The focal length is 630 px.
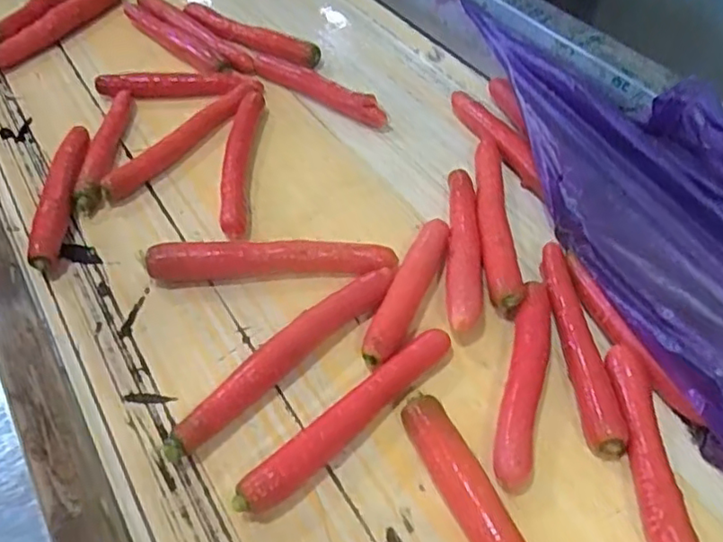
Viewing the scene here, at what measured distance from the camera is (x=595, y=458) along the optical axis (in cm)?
54.4

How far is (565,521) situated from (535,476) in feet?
0.134

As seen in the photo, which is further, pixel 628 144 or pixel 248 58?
pixel 248 58

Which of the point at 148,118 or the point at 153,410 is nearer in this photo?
the point at 153,410

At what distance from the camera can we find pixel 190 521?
51.0 cm

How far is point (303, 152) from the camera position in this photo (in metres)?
0.829

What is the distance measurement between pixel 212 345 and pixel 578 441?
14.01 inches

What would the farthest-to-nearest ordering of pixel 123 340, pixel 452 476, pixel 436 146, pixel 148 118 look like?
pixel 148 118 > pixel 436 146 > pixel 123 340 > pixel 452 476

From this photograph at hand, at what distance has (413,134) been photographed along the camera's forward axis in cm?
82.9

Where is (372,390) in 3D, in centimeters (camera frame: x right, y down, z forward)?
(1.0, 10.7, 56.0)

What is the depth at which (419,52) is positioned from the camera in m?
0.995

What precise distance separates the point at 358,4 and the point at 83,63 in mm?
476

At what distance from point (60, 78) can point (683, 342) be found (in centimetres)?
95.5

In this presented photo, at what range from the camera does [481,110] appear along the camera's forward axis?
2.769ft

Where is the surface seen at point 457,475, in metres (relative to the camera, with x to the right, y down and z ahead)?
(0.076, 0.162, 0.497)

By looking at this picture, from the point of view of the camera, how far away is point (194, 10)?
1050 millimetres

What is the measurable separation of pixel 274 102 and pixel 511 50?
337 mm

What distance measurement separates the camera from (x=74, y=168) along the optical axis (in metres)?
0.787

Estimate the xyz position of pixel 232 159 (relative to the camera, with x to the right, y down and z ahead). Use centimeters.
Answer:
(-16.4, -14.2, 79.8)

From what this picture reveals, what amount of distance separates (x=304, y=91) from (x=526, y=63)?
1.036 ft

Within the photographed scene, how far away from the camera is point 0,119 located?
2.975 ft

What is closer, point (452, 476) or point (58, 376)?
point (452, 476)

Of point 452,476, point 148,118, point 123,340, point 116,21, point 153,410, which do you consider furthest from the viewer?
point 116,21
